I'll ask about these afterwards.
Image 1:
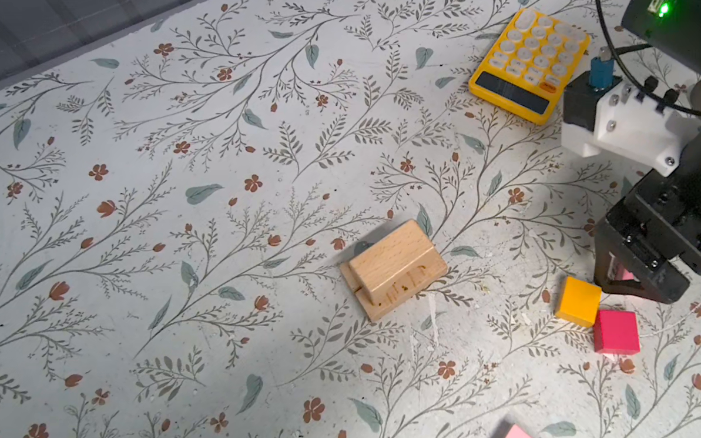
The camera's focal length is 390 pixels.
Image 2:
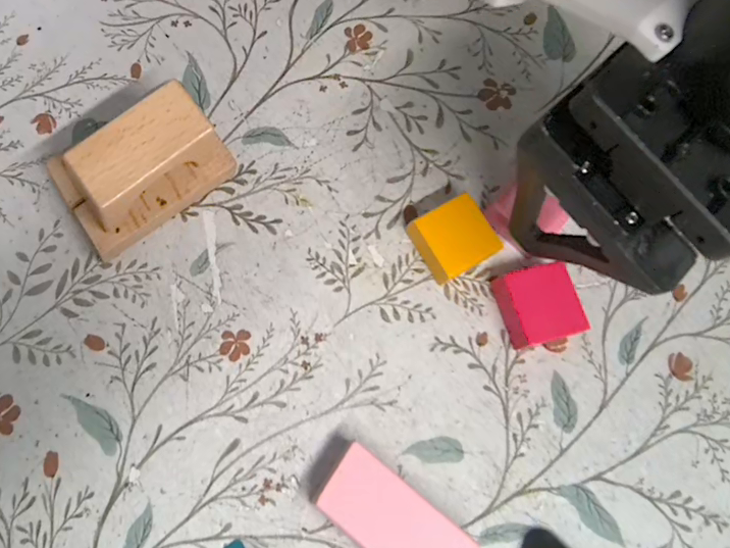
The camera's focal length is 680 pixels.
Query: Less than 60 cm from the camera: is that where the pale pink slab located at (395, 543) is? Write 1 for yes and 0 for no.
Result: 1
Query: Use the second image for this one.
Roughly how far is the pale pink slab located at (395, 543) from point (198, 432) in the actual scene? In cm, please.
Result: 8.7
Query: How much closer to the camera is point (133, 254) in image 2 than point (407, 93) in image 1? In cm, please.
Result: 11.8
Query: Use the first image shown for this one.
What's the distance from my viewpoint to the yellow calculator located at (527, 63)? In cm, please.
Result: 39.9
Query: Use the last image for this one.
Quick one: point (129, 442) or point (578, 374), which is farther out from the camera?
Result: point (578, 374)
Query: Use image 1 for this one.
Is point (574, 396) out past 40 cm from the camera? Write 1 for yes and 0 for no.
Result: 0
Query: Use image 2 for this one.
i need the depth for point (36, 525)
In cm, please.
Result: 27.2
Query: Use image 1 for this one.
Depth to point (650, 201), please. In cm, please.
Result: 21.5
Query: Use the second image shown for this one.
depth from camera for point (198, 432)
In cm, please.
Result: 29.6
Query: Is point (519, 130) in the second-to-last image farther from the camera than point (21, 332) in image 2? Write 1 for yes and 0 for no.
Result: 1
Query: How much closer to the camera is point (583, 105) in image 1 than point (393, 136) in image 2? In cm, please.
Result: 9.0
